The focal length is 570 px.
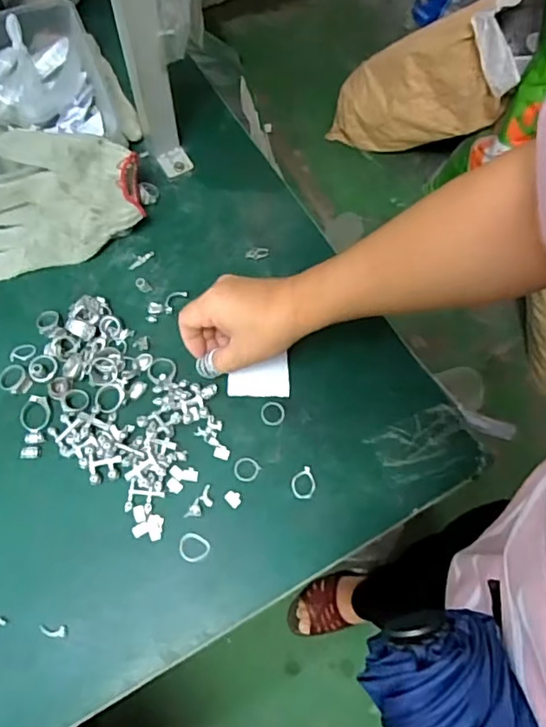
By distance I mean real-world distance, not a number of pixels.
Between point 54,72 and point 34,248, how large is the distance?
22.8 centimetres

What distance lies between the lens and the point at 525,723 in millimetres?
221

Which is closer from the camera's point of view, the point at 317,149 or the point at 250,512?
the point at 250,512

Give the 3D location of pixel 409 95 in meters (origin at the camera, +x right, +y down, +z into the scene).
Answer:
(0.304, -0.601, 1.258)

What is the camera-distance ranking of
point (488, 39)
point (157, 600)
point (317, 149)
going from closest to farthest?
point (157, 600) < point (488, 39) < point (317, 149)

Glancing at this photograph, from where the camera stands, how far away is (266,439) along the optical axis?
48.4cm

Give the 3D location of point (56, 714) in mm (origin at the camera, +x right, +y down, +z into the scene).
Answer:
(-152, 245, 407)

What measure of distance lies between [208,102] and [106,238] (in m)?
0.218

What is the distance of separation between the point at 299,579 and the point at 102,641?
15.2cm

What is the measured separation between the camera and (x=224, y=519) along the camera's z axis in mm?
458

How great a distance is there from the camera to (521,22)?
3.902 feet

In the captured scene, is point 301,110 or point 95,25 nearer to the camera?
point 95,25

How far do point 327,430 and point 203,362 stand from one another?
4.72 inches

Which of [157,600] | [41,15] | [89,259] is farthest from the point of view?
[41,15]

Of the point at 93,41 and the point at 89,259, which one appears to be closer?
the point at 89,259

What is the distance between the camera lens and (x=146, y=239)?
1.823ft

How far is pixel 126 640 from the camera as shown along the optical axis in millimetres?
428

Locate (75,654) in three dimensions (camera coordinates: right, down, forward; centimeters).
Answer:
(-14.5, 21.1, 42.1)

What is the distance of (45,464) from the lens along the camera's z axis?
466 millimetres

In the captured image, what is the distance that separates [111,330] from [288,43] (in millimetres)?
1449

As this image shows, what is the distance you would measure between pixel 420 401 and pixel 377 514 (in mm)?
103

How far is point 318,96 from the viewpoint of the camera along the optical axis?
5.267 feet

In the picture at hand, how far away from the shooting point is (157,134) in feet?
1.905
